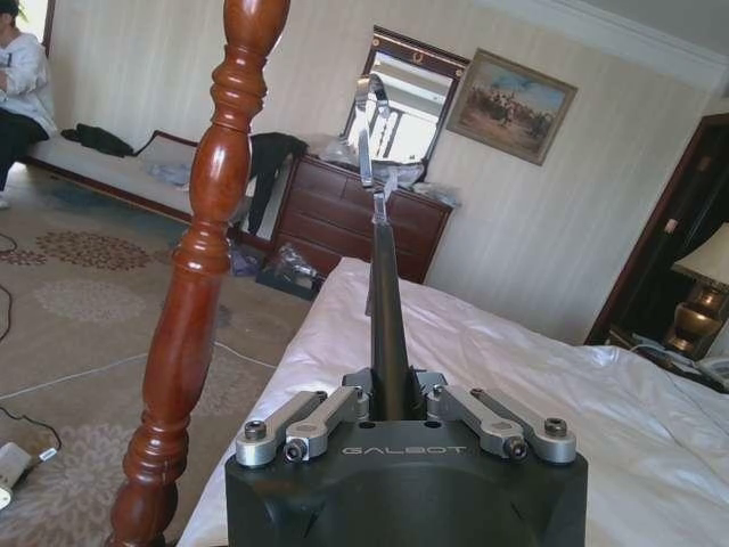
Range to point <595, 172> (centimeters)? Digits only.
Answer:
354.4
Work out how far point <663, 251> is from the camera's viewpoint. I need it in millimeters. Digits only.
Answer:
3484
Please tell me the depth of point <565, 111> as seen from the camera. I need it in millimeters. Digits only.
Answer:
3427
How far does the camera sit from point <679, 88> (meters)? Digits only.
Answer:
3.355
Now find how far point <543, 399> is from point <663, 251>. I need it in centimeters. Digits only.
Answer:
301.0
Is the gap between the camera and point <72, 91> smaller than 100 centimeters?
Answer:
No
